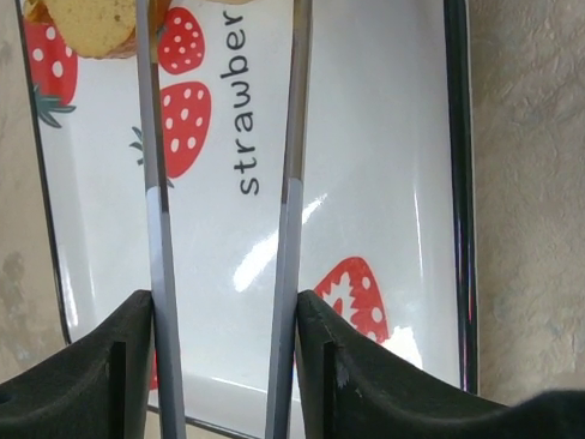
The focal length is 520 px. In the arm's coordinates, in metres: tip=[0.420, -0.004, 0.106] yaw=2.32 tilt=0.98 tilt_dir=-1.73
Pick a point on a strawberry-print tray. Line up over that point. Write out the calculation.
Strawberry-print tray: pixel (379, 262)
Going straight down, the gripper lands at: (370, 256)
Error right in the picture ≈ 0.004 m
Error up in the picture ≈ -0.001 m
Picture right, in the arm's axes = (cos(yaw), sin(yaw)) = (cos(2.32), sin(2.32)) = (-0.681, 0.732)
Picture up, in the arm's axes = (-sin(yaw), cos(yaw)) = (-0.732, -0.681)
Move = error right × picture right + error up × picture up = 0.004 × (-0.681, 0.732) + (-0.001) × (-0.732, -0.681) = (-0.002, 0.004) m
Goal = tip + move = (0.420, -0.004) + (-0.002, 0.004) = (0.418, 0.000) m
Length of the move = √((-0.002)² + 0.004²) = 0.004 m
Lined up already (within 0.02 m)? 0.004 < 0.02, so yes
